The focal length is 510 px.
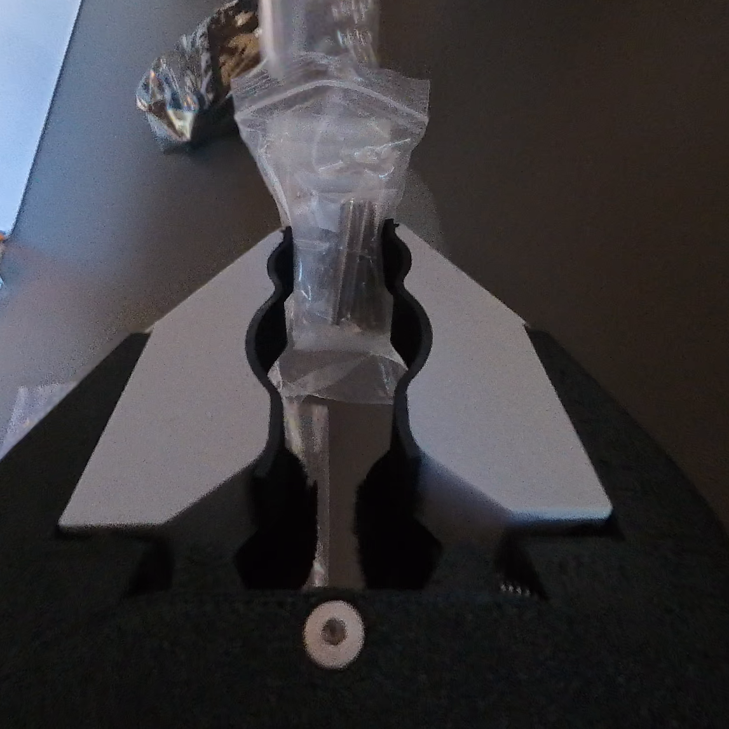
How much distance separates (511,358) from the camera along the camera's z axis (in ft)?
0.298

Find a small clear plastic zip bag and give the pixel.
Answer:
(330, 157)

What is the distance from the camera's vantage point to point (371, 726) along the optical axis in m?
0.050

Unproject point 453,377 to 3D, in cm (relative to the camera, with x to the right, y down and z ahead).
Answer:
(1.5, 0.1, 8.7)

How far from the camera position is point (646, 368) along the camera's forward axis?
0.505ft

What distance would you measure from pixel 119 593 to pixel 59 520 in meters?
0.014

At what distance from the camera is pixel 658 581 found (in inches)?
2.53

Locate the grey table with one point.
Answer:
[145,197]

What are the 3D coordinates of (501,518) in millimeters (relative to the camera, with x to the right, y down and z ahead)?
(17, 18, 69)

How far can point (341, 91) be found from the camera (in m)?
0.134

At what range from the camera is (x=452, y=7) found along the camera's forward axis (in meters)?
0.208

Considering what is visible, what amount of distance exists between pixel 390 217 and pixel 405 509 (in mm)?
91

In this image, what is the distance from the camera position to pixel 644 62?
17.1cm

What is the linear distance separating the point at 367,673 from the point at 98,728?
0.077 feet

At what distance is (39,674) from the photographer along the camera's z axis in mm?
51

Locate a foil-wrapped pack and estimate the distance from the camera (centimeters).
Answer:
(198, 78), 21.8 centimeters
